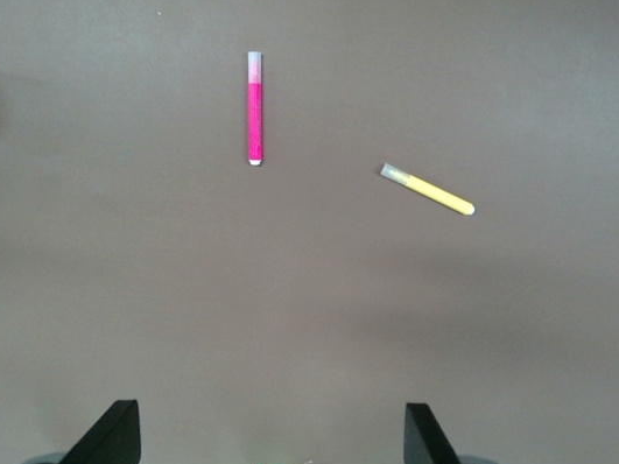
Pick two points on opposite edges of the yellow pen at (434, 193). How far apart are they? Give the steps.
Physical size ~ 13.4 cm
Opposite edges: (382, 168), (473, 212)
Size in the image = sqrt((473 - 382)**2 + (212 - 168)**2) = 101 px
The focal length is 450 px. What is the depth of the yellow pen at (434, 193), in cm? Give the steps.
Depth = focal length * physical size / size in the image = 450 * 13.4 / 101 = 59.7 cm
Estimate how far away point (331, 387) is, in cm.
66.7
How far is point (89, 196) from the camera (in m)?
0.588
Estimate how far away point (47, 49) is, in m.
0.539
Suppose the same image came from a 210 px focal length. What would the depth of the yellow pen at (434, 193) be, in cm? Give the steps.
Depth = focal length * physical size / size in the image = 210 * 13.4 / 101 = 27.9 cm
